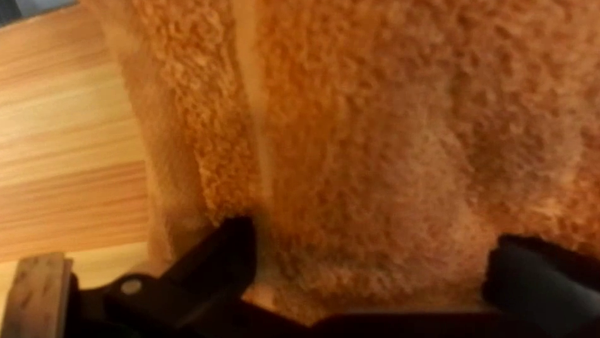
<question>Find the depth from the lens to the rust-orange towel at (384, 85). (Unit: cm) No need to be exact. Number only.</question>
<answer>11</answer>
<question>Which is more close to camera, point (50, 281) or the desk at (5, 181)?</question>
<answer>point (50, 281)</answer>
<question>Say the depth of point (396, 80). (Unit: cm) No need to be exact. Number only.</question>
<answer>10</answer>
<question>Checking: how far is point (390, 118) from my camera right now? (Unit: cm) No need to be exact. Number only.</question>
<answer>11</answer>
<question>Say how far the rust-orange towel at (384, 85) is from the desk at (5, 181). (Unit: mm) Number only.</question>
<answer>127</answer>
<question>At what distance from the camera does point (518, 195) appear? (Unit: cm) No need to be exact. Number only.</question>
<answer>12</answer>
